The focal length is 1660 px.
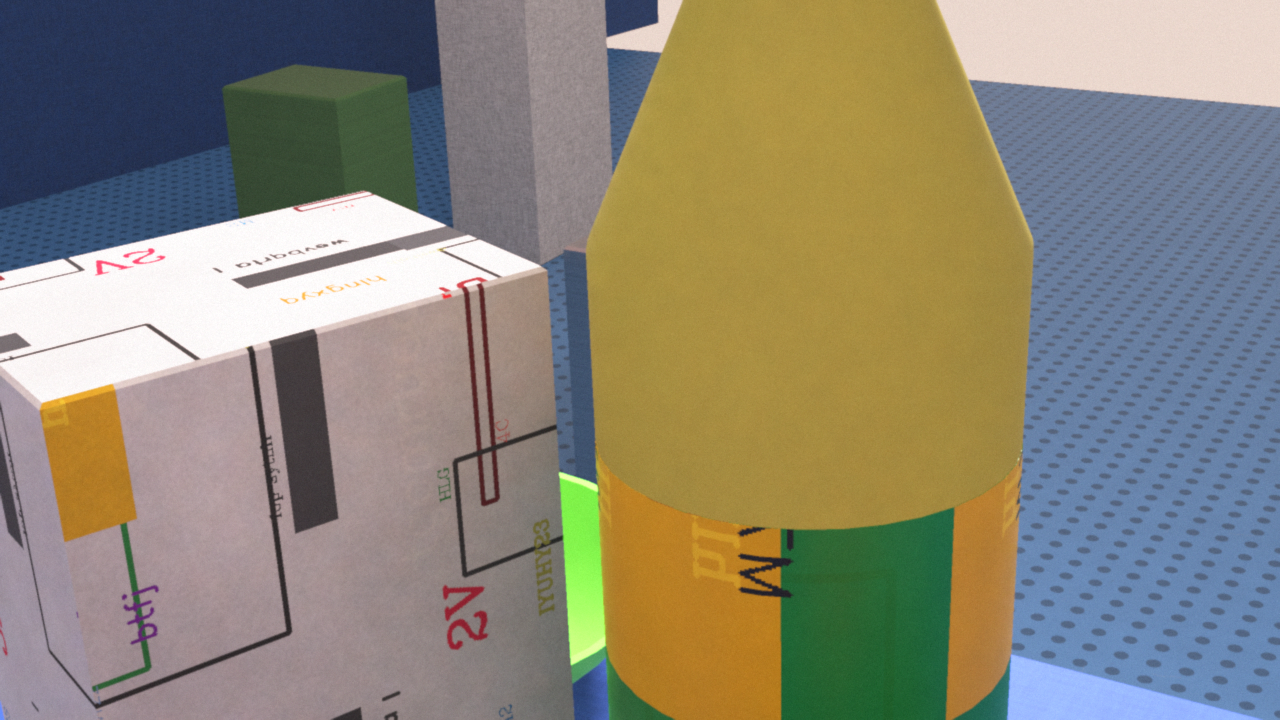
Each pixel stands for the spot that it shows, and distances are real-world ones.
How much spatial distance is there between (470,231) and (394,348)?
3.05 metres

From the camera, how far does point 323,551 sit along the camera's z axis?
281mm

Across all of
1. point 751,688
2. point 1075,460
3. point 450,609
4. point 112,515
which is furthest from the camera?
point 1075,460

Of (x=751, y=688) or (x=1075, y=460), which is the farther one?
(x=1075, y=460)

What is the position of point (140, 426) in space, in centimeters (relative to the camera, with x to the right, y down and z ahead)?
(-7.6, 1.0, 25.4)

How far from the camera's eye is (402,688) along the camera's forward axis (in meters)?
0.30

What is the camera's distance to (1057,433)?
246.3 centimetres

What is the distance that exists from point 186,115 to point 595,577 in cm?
378.9

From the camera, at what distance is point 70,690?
27.4 centimetres

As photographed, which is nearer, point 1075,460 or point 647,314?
point 647,314

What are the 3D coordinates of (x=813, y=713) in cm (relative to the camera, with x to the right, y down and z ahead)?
(2.9, 5.9, 27.7)

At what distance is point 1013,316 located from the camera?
26.8cm

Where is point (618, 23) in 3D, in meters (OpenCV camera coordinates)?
(-0.069, -1.075, 5.313)

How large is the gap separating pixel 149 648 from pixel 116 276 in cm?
7.0

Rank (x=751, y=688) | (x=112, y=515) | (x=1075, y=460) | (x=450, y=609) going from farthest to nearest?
(x=1075, y=460)
(x=450, y=609)
(x=751, y=688)
(x=112, y=515)

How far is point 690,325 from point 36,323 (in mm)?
109

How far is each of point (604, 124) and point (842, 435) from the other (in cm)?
314.1

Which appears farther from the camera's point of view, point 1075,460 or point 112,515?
point 1075,460

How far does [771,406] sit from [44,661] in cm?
13.3

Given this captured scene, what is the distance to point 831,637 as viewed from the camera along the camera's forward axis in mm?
271

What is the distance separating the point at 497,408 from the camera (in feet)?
0.97

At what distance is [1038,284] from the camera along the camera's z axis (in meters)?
3.05

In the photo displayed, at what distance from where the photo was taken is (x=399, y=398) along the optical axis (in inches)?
11.09
